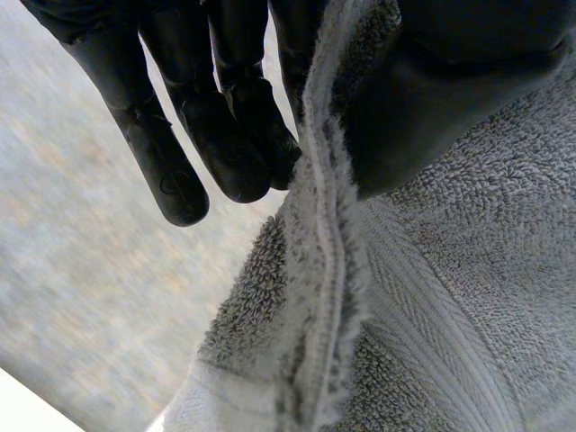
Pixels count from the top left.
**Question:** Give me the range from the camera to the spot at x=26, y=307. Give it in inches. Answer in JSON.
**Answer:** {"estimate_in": 21.2}

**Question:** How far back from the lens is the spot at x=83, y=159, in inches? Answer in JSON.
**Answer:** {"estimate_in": 22.4}

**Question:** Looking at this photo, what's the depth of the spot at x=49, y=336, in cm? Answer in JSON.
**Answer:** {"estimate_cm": 55.0}

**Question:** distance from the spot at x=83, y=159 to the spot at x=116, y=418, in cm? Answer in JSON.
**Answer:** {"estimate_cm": 43.3}

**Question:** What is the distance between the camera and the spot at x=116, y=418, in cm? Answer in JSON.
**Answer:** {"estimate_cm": 58.7}

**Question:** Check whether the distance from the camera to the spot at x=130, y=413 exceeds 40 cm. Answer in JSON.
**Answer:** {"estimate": true}

